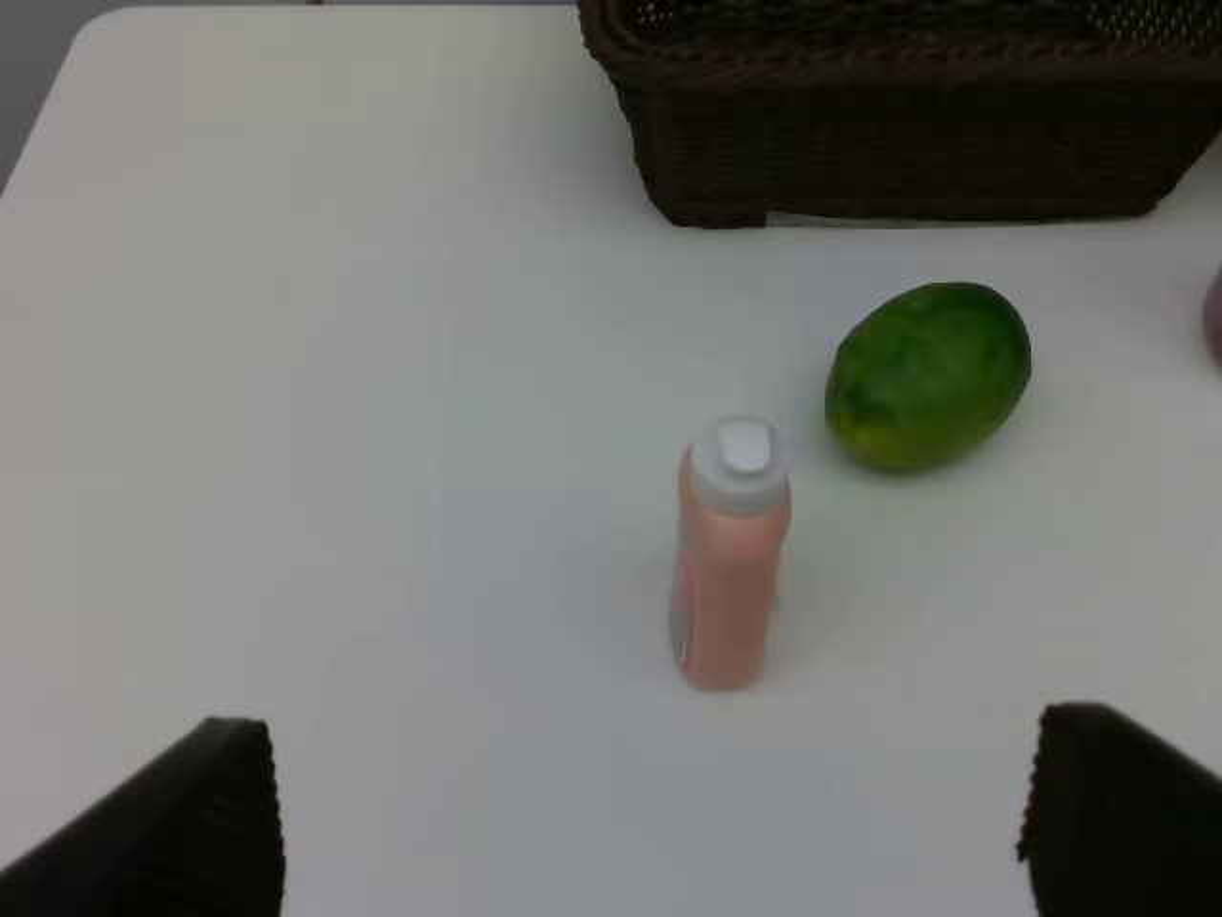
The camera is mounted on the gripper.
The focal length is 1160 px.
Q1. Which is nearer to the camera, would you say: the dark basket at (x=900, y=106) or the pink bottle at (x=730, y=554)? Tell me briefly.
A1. I'd say the pink bottle.

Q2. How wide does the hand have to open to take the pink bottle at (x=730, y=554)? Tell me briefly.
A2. roughly 3.2 centimeters

